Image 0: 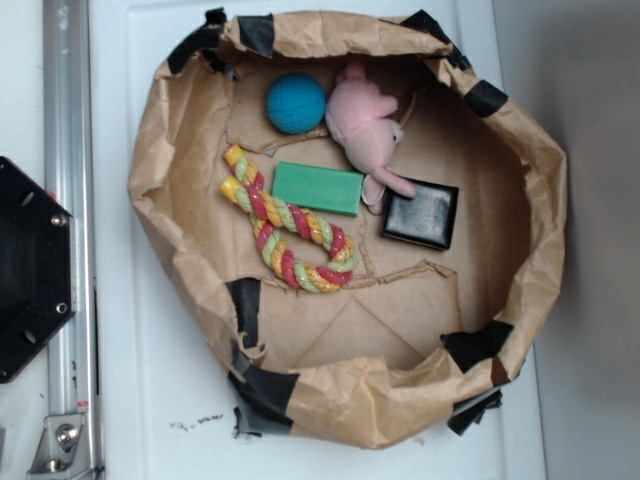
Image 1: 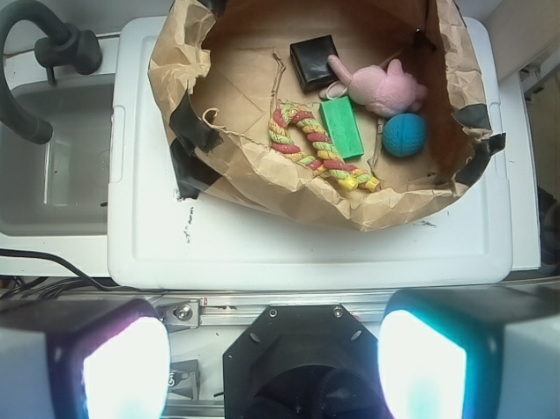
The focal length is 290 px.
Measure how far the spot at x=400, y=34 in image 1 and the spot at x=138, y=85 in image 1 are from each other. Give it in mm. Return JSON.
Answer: {"answer_mm": 282}
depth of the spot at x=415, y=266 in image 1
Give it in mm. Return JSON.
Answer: {"answer_mm": 286}
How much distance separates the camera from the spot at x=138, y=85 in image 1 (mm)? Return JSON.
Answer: {"answer_mm": 293}
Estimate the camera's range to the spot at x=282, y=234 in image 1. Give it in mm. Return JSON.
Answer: {"answer_mm": 284}
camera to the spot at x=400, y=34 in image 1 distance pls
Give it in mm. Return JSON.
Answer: {"answer_mm": 303}
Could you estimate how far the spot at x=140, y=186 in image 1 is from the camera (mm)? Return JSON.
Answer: {"answer_mm": 283}
